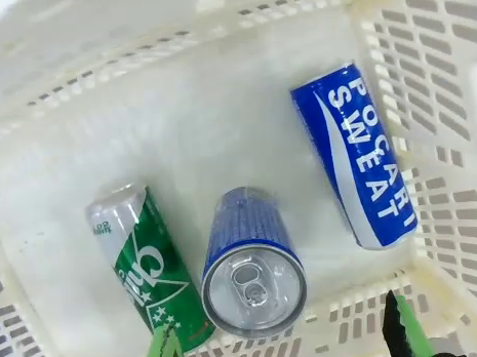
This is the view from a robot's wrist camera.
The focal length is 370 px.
Would nudging the green can at pixel (151,269) rightward in the camera's view give it more room from the blue Pocari Sweat can at pixel (359,155)? No.
From the camera's perspective, is 'to the left of the green can at pixel (151,269)' a wrong description of where the blue Pocari Sweat can at pixel (359,155) is? Yes.
